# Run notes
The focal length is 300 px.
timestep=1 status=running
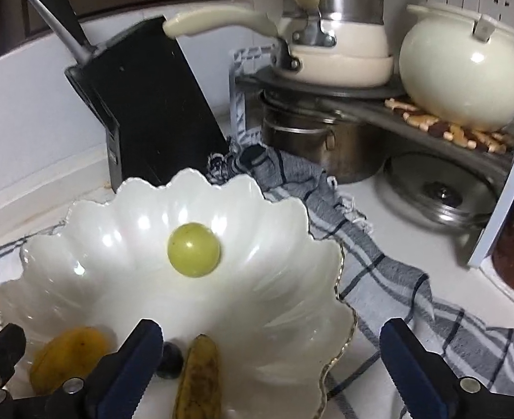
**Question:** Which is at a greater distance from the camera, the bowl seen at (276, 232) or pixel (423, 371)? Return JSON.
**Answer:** {"result": "bowl seen at (276, 232)"}

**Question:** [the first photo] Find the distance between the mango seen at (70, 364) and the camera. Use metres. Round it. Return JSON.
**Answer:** {"result_m": 0.16}

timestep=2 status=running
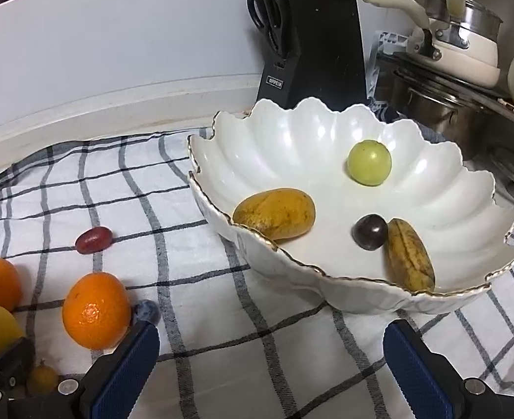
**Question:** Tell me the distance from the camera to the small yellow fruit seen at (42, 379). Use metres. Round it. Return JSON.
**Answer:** {"result_m": 0.12}

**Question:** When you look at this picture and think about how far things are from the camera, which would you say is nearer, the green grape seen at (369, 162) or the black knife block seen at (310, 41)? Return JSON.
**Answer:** {"result": "green grape"}

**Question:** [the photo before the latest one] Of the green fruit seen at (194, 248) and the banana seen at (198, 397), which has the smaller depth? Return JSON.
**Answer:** {"result": "banana"}

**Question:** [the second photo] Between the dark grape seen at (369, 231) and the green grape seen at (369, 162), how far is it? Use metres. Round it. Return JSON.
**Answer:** {"result_m": 0.10}

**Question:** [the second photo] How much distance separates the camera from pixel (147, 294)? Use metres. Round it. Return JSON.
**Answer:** {"result_m": 0.20}

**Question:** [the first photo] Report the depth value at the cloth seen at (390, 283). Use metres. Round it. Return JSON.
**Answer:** {"result_m": 0.27}

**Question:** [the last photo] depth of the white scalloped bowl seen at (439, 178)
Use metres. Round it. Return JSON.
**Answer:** {"result_m": 0.29}

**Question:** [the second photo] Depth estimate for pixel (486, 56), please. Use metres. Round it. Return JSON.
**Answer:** {"result_m": 0.33}

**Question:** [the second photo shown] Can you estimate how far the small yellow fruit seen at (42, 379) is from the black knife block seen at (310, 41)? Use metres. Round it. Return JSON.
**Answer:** {"result_m": 0.43}

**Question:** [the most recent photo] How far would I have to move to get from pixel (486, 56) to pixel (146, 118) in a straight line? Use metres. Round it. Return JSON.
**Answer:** {"result_m": 0.55}

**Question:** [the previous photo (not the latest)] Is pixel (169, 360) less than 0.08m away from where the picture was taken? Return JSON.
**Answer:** {"result": false}

